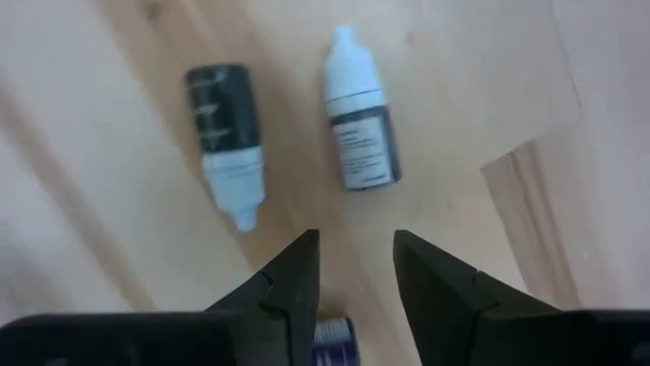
Prompt: is pixel 67,73 nearer to camera compared to pixel 634,128
True or false?
Response: True.

Prompt: Find the depth of pixel 285,151. Report lengths in cm.
Response: 11.1 centimetres.

Prompt: How far does the camera sit from pixel 205,186 (cm)?
Response: 11.1 centimetres.

Prompt: Range to pixel 31,75 (cm)?
Response: 9.9 centimetres.

Prompt: What is the distance between the camera and pixel 59,151 (cm)?
Response: 10.4 centimetres.

Prompt: i need the depth for pixel 251,243
Report lengths in cm.
Response: 11.6 centimetres.

